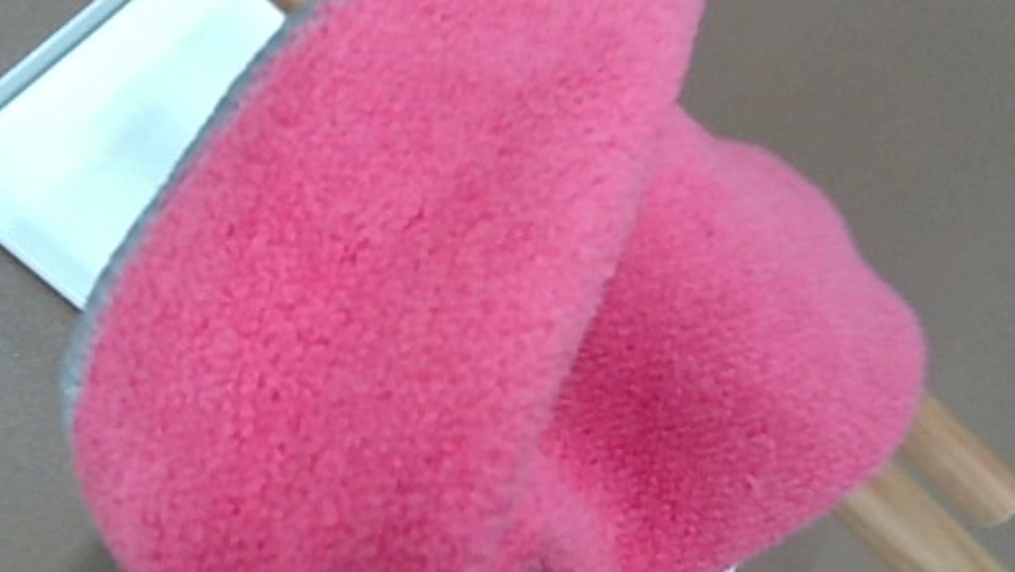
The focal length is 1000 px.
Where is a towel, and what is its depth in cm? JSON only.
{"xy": [467, 352], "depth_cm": 11.5}
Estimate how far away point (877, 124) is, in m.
0.381
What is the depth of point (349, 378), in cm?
11.4
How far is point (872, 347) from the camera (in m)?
0.155
